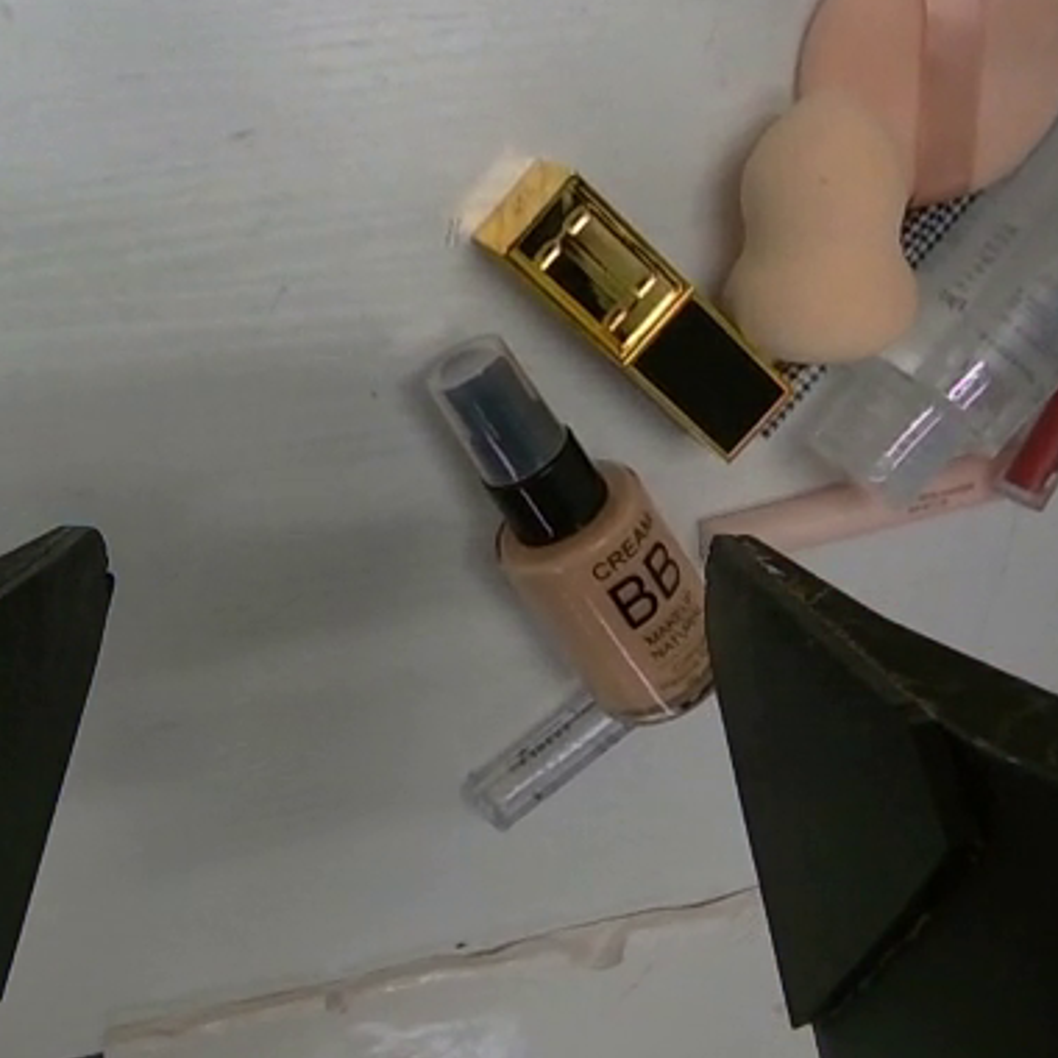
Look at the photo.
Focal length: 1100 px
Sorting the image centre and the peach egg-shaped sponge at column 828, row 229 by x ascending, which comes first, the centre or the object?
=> the centre
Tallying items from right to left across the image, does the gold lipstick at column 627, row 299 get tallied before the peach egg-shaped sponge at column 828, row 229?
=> no
